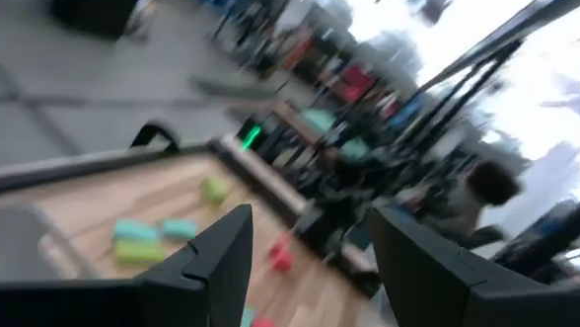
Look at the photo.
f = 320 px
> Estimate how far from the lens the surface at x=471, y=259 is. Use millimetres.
69 millimetres or so.
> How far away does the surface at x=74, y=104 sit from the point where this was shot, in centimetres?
Looks like 211.2 centimetres.
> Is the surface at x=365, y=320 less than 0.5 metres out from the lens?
No.
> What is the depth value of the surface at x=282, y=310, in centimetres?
Its depth is about 56.4 centimetres.
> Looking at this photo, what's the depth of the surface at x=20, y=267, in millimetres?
333 millimetres or so.
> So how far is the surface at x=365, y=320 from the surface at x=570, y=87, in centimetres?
That's roughly 459.6 centimetres.
